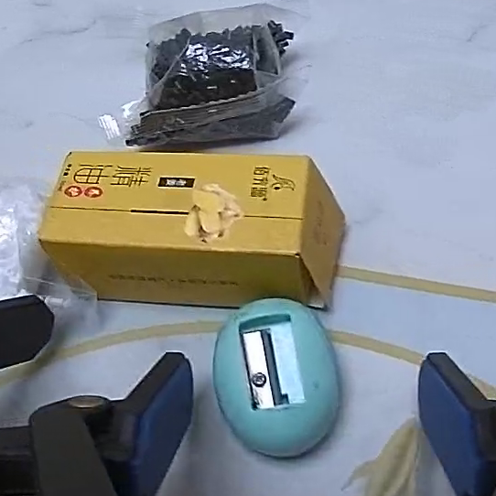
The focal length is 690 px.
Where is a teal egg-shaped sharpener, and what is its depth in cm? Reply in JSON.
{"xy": [278, 393], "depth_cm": 15.5}
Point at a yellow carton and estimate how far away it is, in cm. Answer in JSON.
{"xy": [172, 228], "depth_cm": 16.8}
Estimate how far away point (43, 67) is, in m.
0.25
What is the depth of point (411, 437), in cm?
16.6
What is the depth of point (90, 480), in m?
0.07
